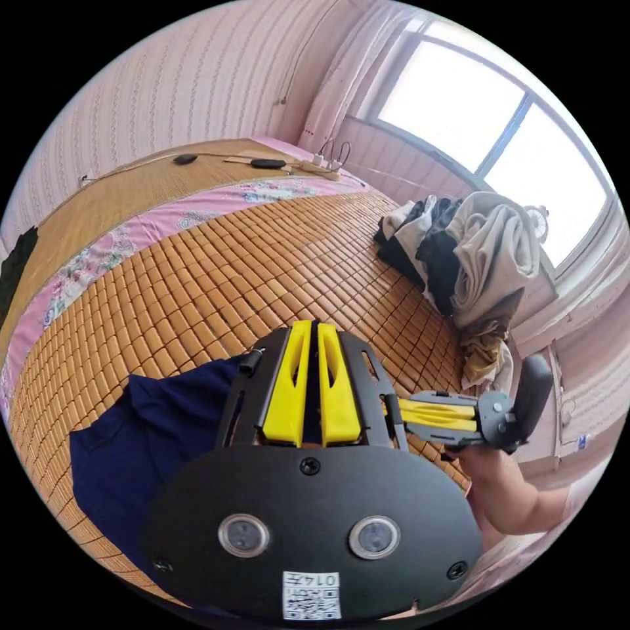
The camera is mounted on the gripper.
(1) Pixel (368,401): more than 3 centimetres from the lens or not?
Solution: yes
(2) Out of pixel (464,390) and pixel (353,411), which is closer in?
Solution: pixel (353,411)
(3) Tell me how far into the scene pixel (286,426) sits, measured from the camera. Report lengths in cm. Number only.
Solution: 6.2
